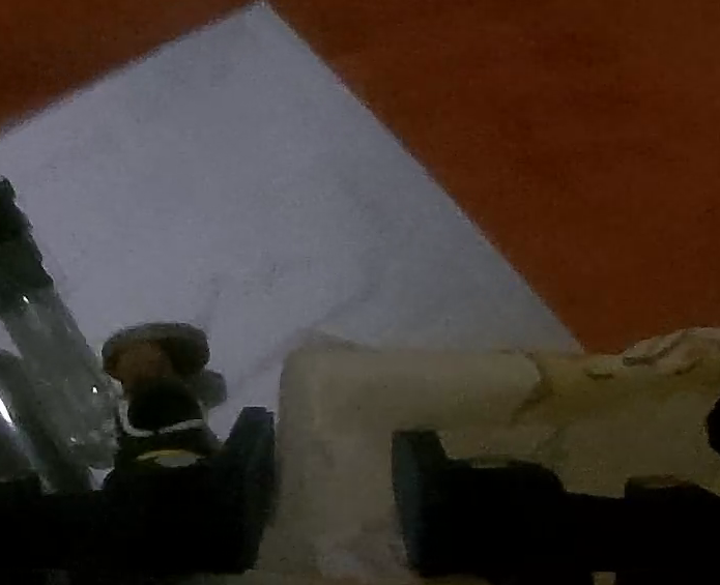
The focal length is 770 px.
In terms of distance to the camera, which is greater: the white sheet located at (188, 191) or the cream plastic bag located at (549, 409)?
the white sheet
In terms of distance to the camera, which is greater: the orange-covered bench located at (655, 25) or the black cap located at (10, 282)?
the orange-covered bench
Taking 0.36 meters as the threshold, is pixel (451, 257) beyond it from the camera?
no
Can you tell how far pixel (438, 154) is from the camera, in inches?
12.0 inches
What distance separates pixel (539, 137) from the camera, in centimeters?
31.9 centimeters
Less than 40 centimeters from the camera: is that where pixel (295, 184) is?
yes
